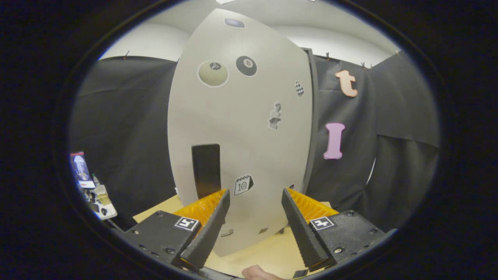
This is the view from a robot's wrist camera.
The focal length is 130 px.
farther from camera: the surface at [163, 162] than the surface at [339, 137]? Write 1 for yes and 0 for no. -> 1
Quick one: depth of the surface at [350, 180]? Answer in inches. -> ~29.6 inches
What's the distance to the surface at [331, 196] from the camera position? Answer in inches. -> ~32.5 inches
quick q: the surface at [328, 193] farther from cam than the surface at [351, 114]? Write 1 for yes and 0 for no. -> 1
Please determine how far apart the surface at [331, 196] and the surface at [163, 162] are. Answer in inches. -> ~58.5 inches
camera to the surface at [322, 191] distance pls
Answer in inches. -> ~33.4 inches
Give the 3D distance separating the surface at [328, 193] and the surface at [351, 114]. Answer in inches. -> ~28.3 inches
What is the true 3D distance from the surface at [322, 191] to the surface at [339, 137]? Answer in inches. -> ~19.9 inches
